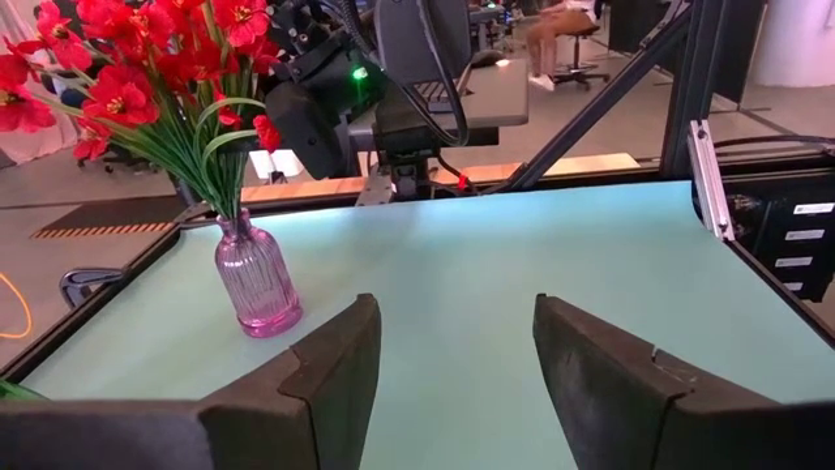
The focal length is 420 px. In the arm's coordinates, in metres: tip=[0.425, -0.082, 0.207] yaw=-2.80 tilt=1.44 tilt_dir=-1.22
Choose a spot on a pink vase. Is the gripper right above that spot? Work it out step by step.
Pink vase: at (256, 282)
Going straight down, the gripper lands: below the picture
Error right in the picture: about -0.180 m
Error up in the picture: about 0.246 m
Picture right, in the arm's axes = (cos(yaw), sin(yaw)) = (cos(-2.80), sin(-2.80)) = (-0.942, -0.335)
Picture up, in the arm's axes = (-sin(yaw), cos(yaw)) = (0.335, -0.942)
Move = error right * picture right + error up * picture up = -0.180 * (-0.942, -0.335) + 0.246 * (0.335, -0.942) = (0.252, -0.171) m
Goal = tip + move = (0.425, -0.082) + (0.252, -0.171) = (0.677, -0.253) m
Distance to move = sqrt(0.252^2 + (-0.171)^2) = 0.305 m
Lined up (within 0.02 m)? 0.305 >= 0.02, so no
